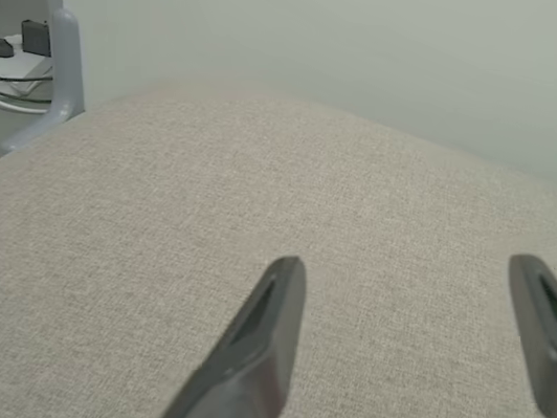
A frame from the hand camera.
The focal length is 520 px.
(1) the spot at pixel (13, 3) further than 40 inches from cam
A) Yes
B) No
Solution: A
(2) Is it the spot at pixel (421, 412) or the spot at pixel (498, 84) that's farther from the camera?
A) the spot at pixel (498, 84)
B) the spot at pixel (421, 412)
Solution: A
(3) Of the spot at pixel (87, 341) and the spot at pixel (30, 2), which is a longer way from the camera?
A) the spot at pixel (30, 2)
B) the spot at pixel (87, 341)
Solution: A
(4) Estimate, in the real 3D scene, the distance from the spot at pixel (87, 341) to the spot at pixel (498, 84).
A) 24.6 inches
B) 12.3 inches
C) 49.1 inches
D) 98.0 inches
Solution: A
